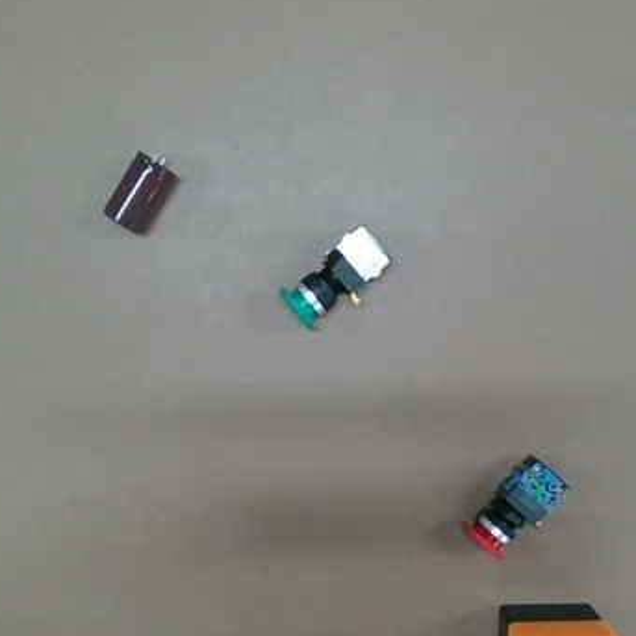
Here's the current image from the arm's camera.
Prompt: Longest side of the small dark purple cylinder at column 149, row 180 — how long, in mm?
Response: 52 mm.

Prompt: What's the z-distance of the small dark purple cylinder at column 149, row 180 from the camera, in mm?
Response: 503 mm.

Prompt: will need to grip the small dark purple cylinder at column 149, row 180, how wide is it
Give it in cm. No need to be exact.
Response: 3 cm.

